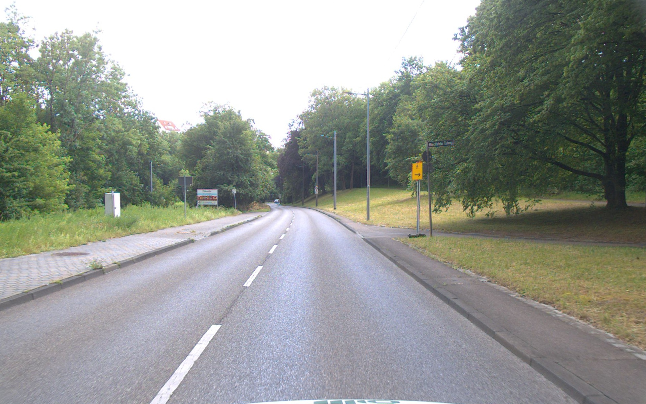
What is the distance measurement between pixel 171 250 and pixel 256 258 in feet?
12.4

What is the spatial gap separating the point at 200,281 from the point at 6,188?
34.9 meters

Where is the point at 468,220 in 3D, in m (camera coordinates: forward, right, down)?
(28.35, 7.32, 1.10)

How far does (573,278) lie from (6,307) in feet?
27.9

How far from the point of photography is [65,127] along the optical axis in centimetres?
5594

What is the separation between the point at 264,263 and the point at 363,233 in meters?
11.6

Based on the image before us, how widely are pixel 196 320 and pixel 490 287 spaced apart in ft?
15.7

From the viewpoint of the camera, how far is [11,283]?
9.71 metres

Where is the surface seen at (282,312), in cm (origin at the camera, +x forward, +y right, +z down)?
(769, -64, 153)

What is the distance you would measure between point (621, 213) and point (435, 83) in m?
9.47

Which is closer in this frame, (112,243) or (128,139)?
(112,243)

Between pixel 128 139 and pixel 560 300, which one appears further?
pixel 128 139

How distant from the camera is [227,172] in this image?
7273 centimetres

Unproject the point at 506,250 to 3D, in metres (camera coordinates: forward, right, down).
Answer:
(13.27, 4.35, 1.20)

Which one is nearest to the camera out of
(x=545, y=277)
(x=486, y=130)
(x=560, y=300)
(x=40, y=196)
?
(x=560, y=300)

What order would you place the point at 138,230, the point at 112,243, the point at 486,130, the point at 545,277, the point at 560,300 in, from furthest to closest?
1. the point at 138,230
2. the point at 486,130
3. the point at 112,243
4. the point at 545,277
5. the point at 560,300

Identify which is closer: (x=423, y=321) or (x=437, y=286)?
(x=423, y=321)

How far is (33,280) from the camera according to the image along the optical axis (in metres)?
10.1

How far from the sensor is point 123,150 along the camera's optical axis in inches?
2901

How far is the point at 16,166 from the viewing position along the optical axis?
38602mm

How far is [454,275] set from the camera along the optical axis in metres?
10.4

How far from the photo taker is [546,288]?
823 cm

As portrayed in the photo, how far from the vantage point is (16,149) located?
38643mm
